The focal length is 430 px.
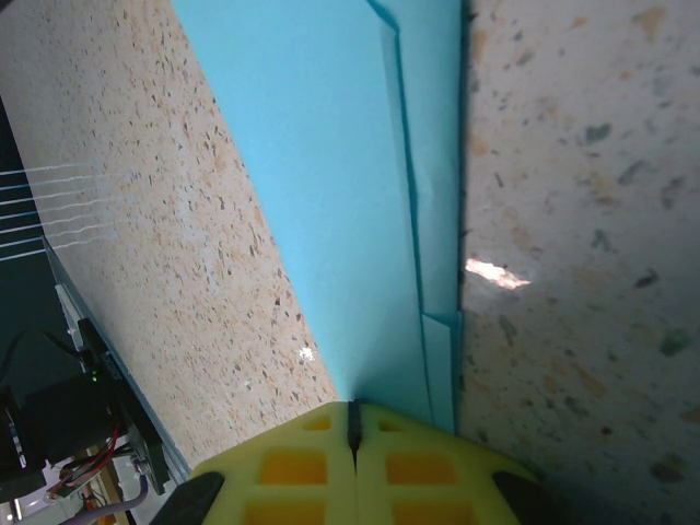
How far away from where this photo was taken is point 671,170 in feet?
0.13

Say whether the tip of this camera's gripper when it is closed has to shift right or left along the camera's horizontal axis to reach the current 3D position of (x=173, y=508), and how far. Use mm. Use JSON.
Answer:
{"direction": "left", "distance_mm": 25}

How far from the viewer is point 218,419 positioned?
184 millimetres

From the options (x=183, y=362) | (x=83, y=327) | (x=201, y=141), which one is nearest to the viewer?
(x=201, y=141)

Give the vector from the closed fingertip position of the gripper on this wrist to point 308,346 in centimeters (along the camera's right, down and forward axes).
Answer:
(-1.2, -1.5, 1.2)

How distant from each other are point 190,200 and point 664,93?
0.412ft

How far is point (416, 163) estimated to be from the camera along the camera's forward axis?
62 millimetres

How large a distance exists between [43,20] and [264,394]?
8.87 inches

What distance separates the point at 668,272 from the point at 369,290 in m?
0.05

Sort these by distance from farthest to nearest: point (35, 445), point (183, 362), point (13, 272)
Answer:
point (13, 272) > point (35, 445) > point (183, 362)

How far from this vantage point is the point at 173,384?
232mm

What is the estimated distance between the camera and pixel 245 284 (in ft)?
0.40

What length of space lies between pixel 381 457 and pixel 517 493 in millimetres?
20

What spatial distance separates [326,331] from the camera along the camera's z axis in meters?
0.10

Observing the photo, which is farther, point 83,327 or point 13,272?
point 13,272

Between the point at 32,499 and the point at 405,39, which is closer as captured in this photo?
the point at 405,39

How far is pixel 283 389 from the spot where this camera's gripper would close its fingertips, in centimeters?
3.7

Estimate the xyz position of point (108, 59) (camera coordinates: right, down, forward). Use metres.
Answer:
(-0.090, -0.077, 0.157)

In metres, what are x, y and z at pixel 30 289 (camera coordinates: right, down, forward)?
(-0.454, 0.032, 0.599)

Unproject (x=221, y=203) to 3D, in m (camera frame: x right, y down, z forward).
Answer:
(-0.036, -0.018, 0.119)

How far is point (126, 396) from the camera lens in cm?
35.2

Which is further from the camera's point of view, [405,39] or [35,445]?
[35,445]

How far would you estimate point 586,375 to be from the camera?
2.11 inches

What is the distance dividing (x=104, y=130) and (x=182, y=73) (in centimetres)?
9.9

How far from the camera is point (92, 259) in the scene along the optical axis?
1.047 ft

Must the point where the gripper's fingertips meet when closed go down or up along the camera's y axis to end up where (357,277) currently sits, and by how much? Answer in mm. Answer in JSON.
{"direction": "up", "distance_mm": 33}

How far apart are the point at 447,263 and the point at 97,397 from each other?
39.3 centimetres
